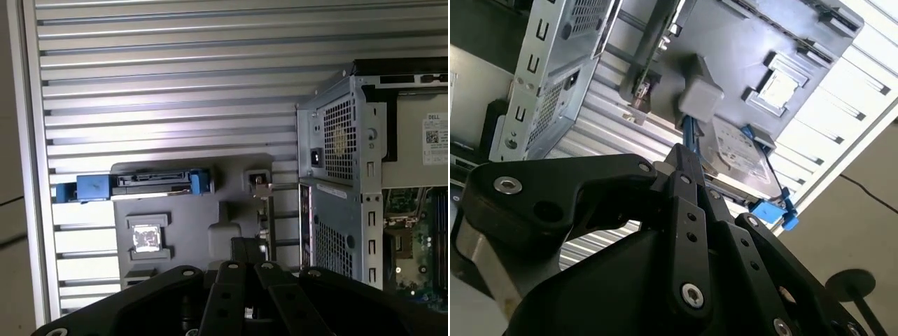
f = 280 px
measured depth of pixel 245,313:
8.6 cm
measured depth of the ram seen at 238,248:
15.0 cm
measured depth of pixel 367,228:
21.1 cm
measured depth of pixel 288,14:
36.9 cm
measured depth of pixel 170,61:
37.1 cm
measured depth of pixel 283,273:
11.0 cm
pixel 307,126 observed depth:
36.3 cm
